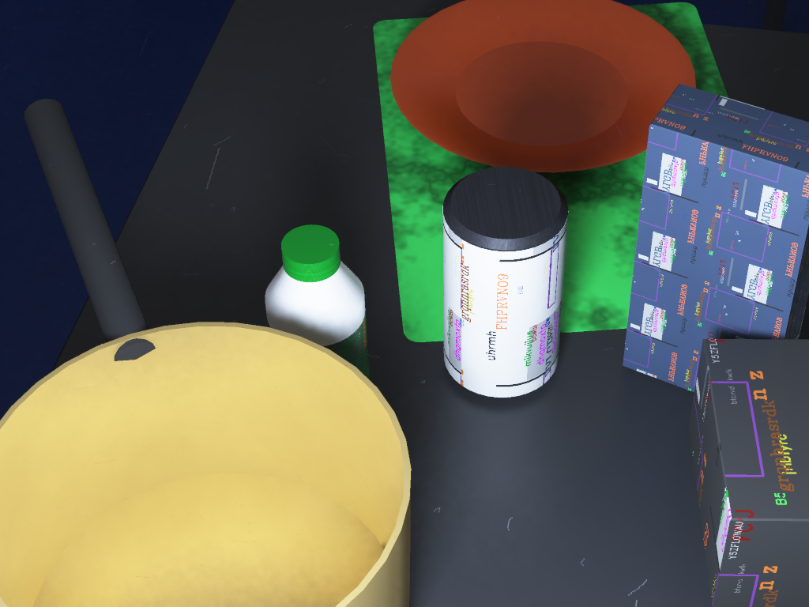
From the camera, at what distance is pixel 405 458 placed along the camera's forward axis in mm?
714

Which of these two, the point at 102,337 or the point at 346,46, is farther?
the point at 346,46

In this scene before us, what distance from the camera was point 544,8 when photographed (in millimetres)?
1139

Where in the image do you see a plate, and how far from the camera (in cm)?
(539, 81), 109.4 cm

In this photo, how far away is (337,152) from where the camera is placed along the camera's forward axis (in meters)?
1.05

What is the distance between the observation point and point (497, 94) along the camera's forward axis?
1084 mm

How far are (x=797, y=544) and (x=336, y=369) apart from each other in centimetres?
23.6

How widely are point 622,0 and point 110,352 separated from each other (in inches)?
63.88

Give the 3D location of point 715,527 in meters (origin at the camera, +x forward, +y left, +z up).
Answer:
(0.781, -0.155, -0.111)

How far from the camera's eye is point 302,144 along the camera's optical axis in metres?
1.06

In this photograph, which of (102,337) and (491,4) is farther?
(491,4)

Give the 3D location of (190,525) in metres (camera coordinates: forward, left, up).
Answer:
(0.828, 0.113, -0.117)

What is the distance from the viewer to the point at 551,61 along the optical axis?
111.0cm

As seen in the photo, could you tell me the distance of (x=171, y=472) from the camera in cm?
84.4

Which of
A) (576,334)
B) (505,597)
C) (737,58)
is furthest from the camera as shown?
(737,58)

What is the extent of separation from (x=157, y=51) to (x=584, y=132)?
125.5 cm

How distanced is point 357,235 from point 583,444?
0.22 m

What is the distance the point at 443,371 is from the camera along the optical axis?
2.980ft
